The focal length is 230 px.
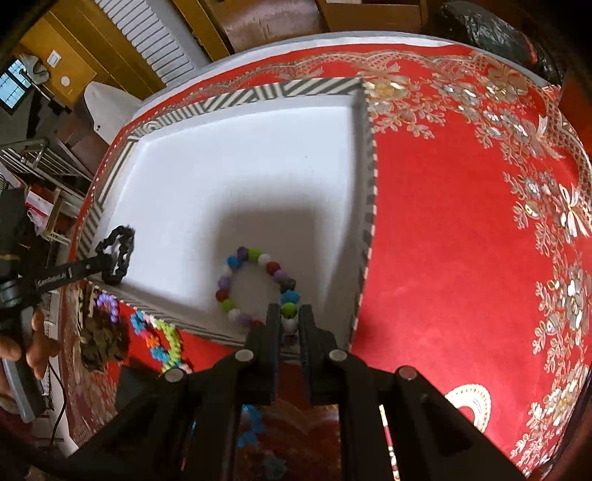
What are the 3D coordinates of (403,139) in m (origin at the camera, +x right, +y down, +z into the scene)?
(0.104, -0.100, 0.163)

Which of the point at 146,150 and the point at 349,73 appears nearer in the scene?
the point at 349,73

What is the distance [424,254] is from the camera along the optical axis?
133mm

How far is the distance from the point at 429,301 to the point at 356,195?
90 millimetres

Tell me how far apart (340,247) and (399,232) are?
1.72 inches

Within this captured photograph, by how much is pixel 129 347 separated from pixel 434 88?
450 mm

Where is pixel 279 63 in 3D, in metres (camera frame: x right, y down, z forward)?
(-0.011, -0.295, 0.262)

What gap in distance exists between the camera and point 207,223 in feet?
0.61

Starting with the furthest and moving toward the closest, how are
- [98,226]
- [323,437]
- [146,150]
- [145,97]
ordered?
[145,97] > [146,150] > [98,226] > [323,437]

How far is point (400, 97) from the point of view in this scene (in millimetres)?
180

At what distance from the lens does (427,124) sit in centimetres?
16.1

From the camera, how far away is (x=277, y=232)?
0.16 meters

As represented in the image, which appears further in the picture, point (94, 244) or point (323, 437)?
point (94, 244)

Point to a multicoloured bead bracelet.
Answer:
(236, 266)

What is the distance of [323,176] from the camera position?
6.65 inches

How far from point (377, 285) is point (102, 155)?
3.774 feet

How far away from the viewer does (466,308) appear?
0.11 metres

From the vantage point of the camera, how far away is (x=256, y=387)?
0.212 ft
